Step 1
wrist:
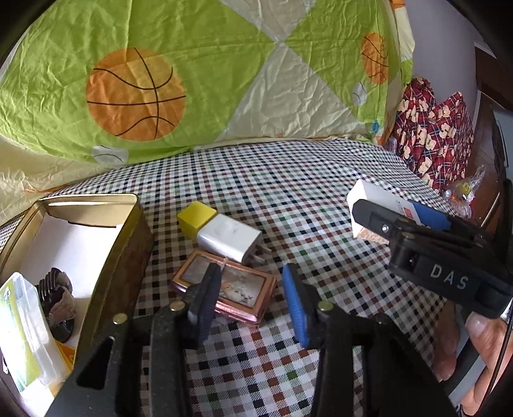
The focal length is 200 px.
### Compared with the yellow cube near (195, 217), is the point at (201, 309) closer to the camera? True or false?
true

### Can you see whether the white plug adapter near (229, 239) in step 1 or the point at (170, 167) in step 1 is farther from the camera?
the point at (170, 167) in step 1

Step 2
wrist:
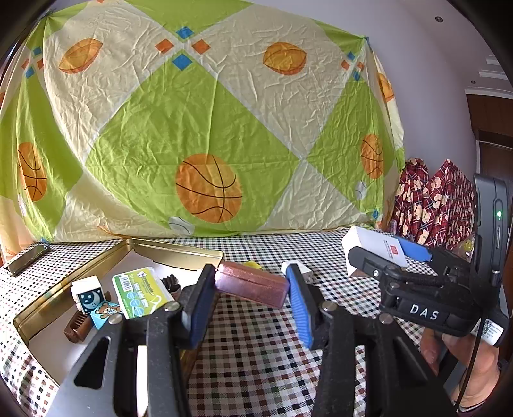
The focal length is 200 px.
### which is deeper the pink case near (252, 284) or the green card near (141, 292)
the green card

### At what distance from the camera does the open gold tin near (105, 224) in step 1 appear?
17.5 cm

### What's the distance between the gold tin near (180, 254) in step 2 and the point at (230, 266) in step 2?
23.8 cm

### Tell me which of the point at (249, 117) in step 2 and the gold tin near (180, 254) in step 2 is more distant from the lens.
the point at (249, 117) in step 2

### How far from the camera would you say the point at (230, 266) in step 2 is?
10.8 cm

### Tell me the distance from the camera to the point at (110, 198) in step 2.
37.4 cm

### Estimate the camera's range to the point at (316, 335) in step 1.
6.5 cm

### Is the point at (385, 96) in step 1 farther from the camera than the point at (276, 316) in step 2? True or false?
true

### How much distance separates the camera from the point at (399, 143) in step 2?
58.2 cm

